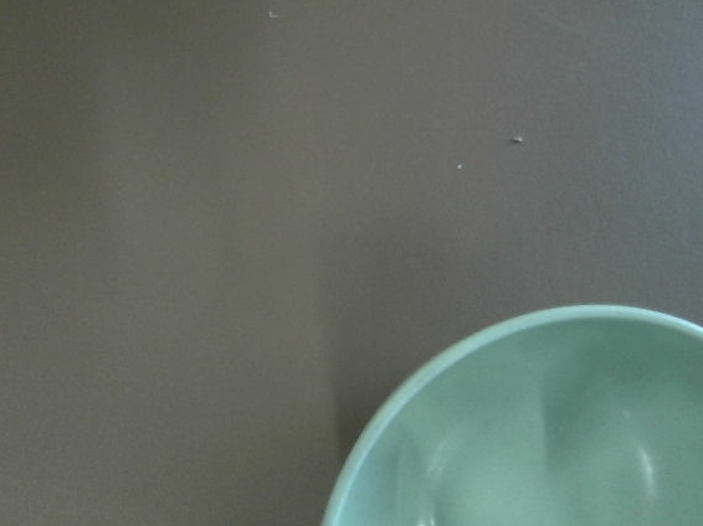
(1) what is distance of the point at (390,222) to the camera
Solution: 19.1 cm
(2) I want to know how far the point at (574,395) is from the point at (574,254).
Solution: 4.7 cm
(3) Let me know the depth of the point at (573,498).
Solution: 18.8 cm
(4) depth from camera for the point at (426,308)
Solution: 19.1 cm
(5) What's the range from the camera to the point at (277,313)?
Solution: 18.7 cm
(6) how far between the point at (277,313) and the point at (183,218)
Solution: 4.3 cm
